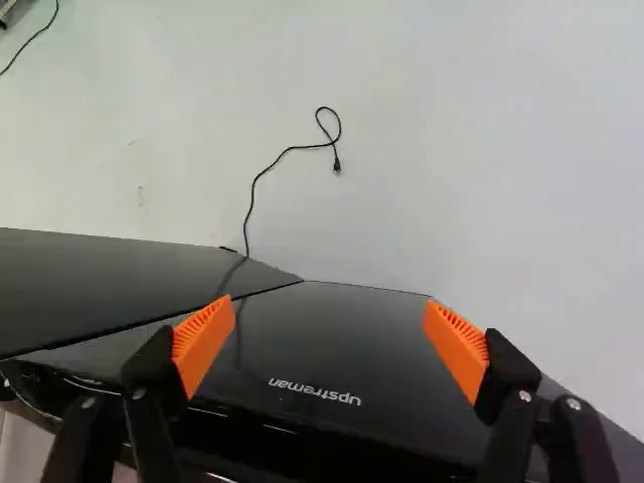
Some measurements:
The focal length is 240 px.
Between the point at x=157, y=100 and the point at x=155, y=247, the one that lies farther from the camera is the point at x=157, y=100.
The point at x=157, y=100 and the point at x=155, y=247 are 98 cm apart.
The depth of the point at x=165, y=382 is 11 cm.
